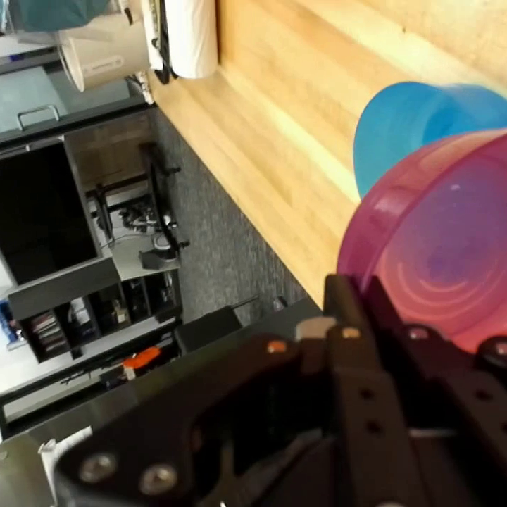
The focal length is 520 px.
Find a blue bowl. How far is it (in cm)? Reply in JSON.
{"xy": [417, 113], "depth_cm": 31.4}
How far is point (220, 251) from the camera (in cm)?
420.4
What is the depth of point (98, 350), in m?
5.41
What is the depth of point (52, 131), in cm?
344.6
